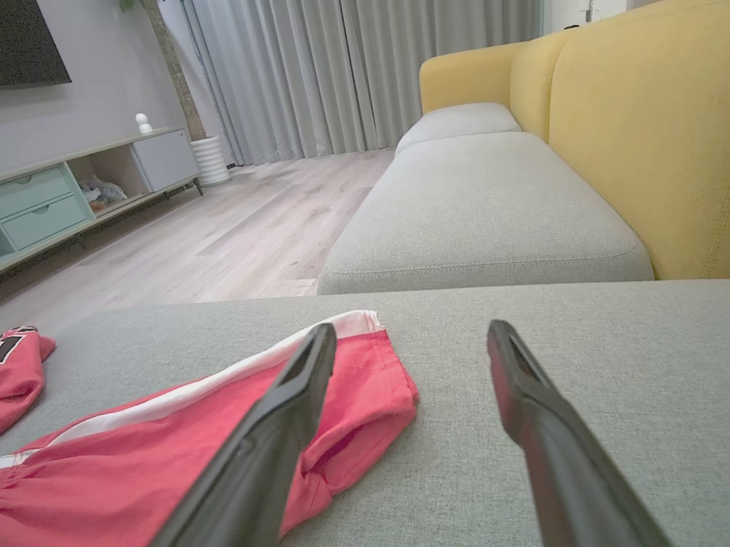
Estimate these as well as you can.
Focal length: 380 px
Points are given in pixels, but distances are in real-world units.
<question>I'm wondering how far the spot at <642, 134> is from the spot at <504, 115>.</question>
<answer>140.9 centimeters.</answer>
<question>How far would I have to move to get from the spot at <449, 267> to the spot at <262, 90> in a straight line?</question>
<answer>375.0 centimeters.</answer>
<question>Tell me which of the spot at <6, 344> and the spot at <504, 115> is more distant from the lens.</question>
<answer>The spot at <504, 115>.</answer>
